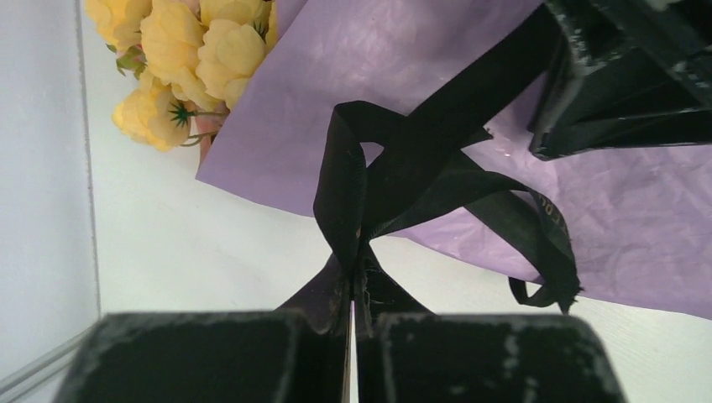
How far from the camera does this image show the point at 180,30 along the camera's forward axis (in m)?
0.215

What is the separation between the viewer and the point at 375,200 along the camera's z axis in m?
0.139

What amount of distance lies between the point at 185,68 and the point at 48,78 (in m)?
0.300

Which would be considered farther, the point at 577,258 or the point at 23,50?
the point at 23,50

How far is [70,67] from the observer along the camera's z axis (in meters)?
0.411

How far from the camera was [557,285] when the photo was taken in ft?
0.747

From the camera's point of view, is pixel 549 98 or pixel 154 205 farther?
pixel 154 205

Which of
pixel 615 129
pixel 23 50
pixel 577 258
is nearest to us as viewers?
pixel 615 129

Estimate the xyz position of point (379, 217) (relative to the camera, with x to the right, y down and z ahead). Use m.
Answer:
(0.009, 0.006, 0.140)

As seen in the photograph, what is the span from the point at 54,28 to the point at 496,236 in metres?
0.490

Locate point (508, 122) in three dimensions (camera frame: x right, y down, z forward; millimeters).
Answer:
(87, -46, 208)

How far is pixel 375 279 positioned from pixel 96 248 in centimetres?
58.1

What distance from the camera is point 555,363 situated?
31mm

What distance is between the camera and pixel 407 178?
146mm

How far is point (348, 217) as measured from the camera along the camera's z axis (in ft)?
0.408

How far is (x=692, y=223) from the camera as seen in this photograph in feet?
0.614

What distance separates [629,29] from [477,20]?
10.8 centimetres
